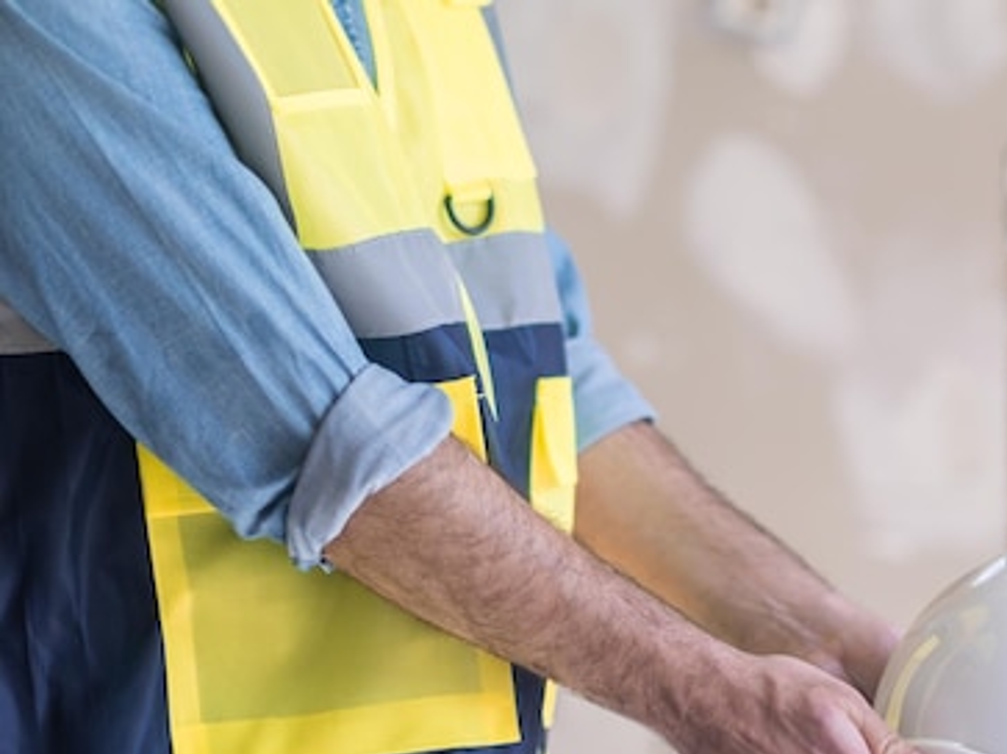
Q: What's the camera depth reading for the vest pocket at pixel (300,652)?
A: 5.5 feet.
